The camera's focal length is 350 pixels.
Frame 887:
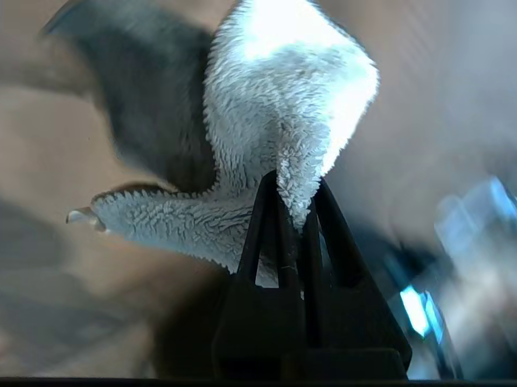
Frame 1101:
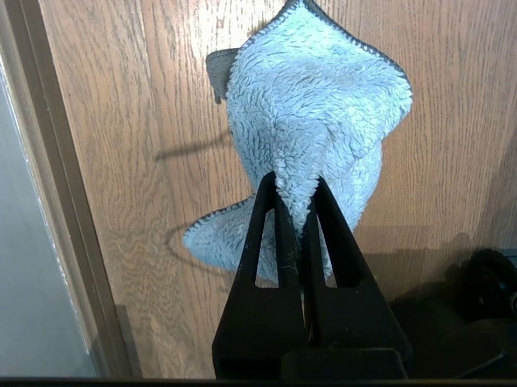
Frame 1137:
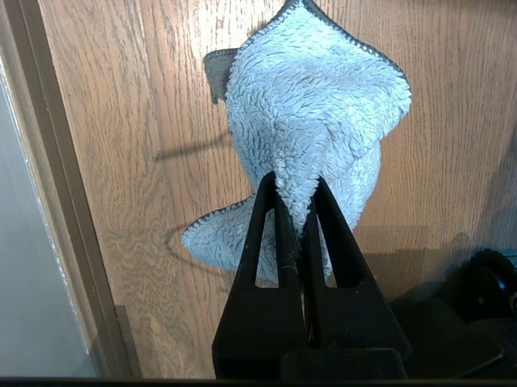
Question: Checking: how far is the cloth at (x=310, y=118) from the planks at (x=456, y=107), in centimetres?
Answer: about 42.2 centimetres

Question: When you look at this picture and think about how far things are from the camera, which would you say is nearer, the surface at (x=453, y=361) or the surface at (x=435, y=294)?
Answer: the surface at (x=453, y=361)

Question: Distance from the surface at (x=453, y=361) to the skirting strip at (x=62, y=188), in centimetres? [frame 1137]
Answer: about 51.7 centimetres

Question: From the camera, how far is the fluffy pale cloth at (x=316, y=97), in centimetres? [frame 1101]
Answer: about 13.1 centimetres

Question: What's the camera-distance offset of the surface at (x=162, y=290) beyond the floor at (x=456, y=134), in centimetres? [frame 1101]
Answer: about 11.4 centimetres

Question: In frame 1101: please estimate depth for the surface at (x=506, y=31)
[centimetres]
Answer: about 42.1 centimetres

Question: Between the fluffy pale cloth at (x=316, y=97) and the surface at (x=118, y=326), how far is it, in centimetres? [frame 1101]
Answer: about 61.9 centimetres

